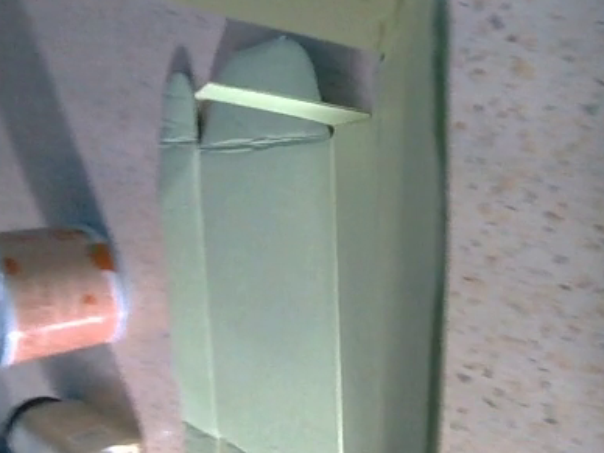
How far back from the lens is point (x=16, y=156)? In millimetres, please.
458 millimetres
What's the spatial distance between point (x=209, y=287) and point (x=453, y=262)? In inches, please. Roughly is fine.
5 inches
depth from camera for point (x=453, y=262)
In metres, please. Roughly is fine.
0.20 metres
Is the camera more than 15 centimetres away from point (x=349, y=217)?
yes
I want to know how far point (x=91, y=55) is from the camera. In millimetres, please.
361 millimetres
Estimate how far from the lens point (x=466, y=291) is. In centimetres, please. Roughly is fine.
19 centimetres
